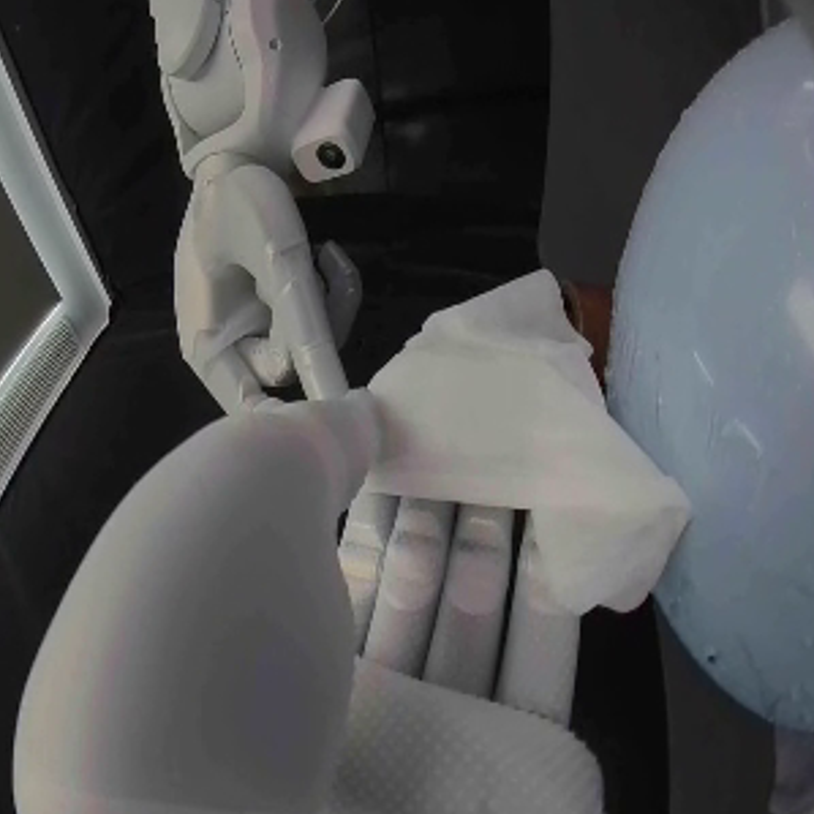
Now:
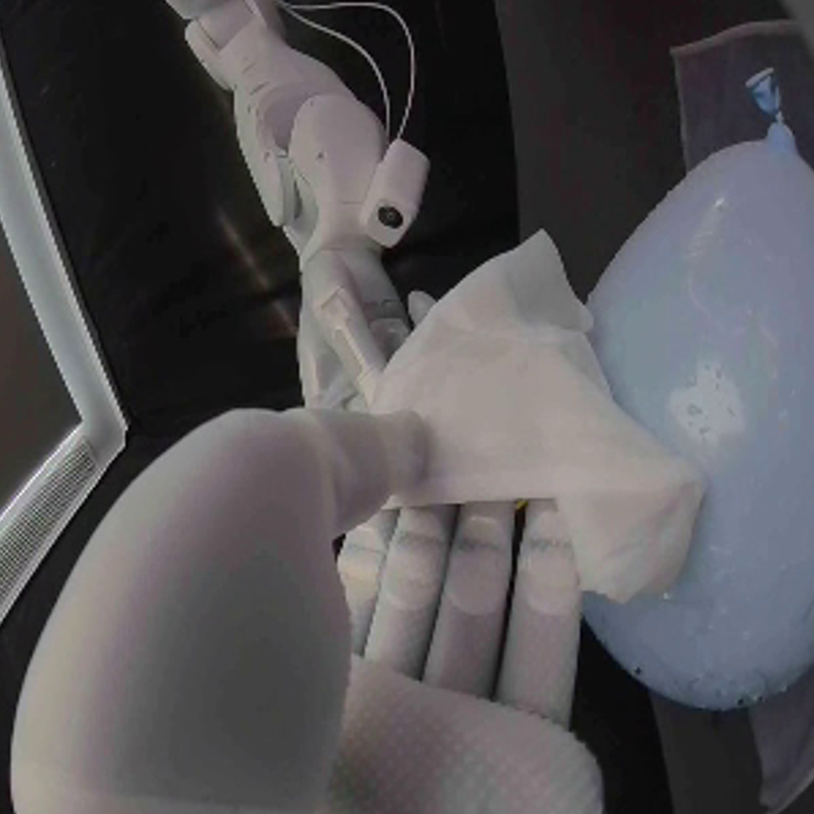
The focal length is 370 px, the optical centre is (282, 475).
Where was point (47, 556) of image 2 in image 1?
[33, 443]
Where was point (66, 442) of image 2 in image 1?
[47, 322]
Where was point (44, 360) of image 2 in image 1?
[19, 239]
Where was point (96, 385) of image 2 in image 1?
[76, 261]
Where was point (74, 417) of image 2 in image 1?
[54, 296]
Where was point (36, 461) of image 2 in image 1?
[16, 346]
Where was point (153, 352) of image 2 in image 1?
[135, 219]
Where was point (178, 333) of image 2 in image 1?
[161, 196]
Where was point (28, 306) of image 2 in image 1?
out of view
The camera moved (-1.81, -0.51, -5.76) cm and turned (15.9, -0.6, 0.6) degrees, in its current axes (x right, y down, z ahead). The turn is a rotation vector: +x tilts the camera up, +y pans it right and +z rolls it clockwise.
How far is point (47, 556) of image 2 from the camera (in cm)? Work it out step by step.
Same point in image 1: (33, 443)
Lens distortion: too large to triangulate
Depth ~ 136.5 cm
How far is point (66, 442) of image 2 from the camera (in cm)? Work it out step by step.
Same point in image 1: (47, 322)
Lens distortion: too large to triangulate
Depth ~ 142.3 cm
